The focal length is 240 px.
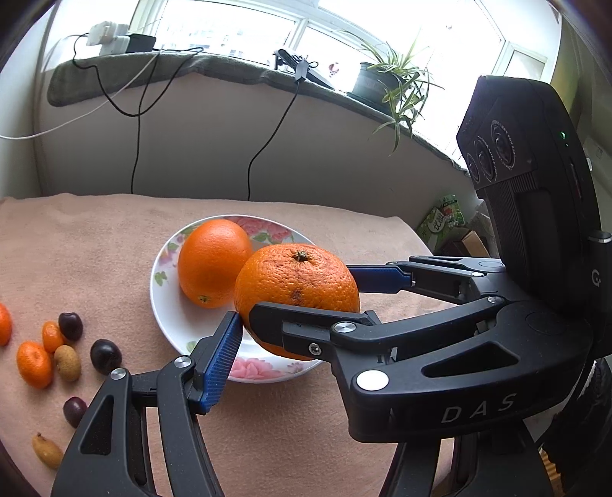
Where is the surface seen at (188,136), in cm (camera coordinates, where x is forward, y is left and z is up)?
(33.5, 19.5, 20.4)

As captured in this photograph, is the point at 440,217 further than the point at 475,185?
Yes

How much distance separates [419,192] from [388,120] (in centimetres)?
30.9

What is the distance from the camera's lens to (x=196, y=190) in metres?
0.41

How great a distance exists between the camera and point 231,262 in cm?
16.6

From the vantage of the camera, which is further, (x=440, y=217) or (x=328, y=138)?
(x=440, y=217)

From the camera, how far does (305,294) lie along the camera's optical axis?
0.343 feet

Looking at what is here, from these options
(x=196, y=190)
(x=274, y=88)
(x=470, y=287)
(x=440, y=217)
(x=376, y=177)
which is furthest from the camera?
(x=440, y=217)

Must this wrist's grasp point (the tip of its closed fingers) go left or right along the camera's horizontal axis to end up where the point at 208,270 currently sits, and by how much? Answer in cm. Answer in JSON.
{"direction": "left", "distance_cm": 6.5}

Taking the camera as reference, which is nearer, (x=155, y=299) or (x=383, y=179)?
(x=155, y=299)

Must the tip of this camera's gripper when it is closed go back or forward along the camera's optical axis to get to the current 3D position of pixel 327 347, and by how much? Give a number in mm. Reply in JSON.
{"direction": "back", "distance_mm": 60}

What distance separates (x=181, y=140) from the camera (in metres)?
0.34

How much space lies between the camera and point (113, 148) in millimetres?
283

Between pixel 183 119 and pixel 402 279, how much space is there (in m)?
0.40

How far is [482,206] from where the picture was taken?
873 millimetres

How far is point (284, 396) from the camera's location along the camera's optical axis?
159mm

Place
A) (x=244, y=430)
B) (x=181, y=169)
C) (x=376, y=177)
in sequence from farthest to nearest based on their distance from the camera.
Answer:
(x=376, y=177) → (x=181, y=169) → (x=244, y=430)

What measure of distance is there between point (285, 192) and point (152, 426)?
1.564ft

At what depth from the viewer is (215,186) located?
426mm

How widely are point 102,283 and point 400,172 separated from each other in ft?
2.21

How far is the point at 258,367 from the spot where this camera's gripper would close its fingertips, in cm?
5.9

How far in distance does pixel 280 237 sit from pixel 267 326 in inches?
6.75

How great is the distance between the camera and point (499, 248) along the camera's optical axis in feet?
0.29

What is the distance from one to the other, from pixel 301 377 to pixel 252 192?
0.39 metres

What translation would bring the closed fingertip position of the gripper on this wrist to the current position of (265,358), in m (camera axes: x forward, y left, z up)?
(0.033, 0.027, -0.043)

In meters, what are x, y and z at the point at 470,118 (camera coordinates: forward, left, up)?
(0.075, -0.080, 0.064)

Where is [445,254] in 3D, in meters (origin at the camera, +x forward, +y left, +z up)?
(0.772, -0.543, 0.002)
